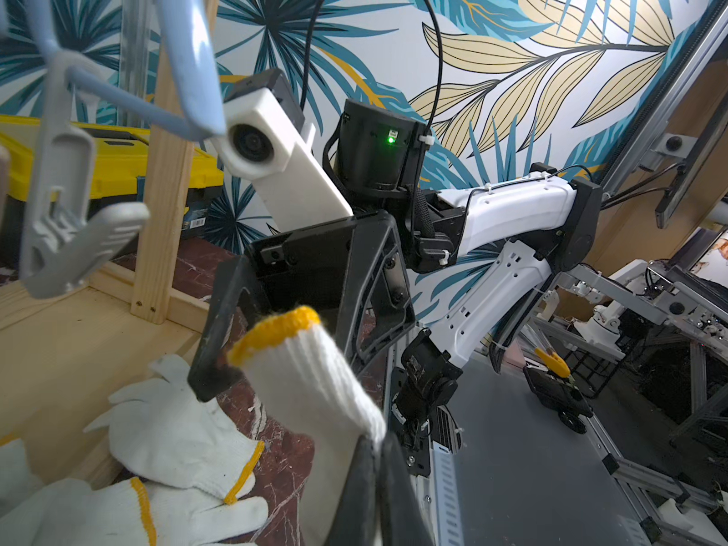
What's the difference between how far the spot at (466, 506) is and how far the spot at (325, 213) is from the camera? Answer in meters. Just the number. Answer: 0.256
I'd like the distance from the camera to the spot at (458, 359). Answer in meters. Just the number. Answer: 0.451
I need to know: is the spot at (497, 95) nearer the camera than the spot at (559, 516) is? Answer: no
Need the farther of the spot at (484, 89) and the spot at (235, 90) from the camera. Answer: spot at (484, 89)
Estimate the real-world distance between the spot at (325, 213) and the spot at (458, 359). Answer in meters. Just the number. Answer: 0.347
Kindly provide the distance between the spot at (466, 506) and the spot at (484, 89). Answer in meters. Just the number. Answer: 0.696
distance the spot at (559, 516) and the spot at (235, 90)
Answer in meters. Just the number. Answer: 0.689
